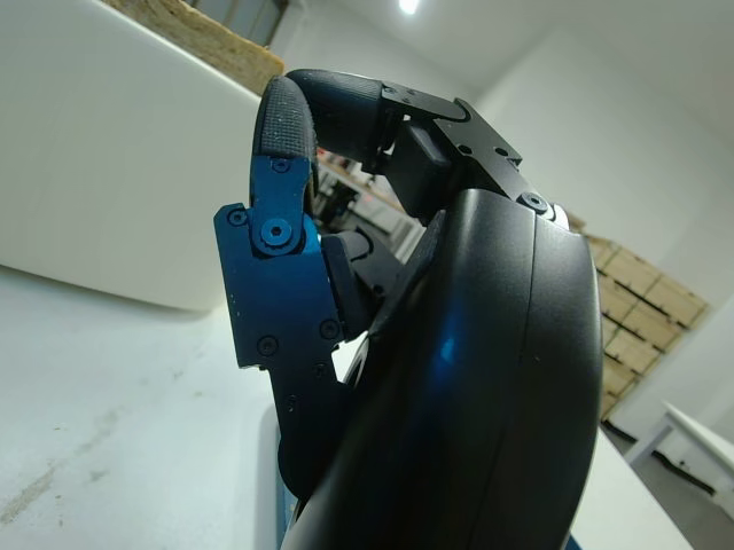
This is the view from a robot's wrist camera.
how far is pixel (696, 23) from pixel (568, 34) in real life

0.9 m

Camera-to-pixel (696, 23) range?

2.2 m

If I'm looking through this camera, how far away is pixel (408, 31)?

3.1 m

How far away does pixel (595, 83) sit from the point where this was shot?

2.9 m

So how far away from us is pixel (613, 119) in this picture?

2.9 m

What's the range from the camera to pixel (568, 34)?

2.8 m

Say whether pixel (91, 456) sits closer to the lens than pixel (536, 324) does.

Nope

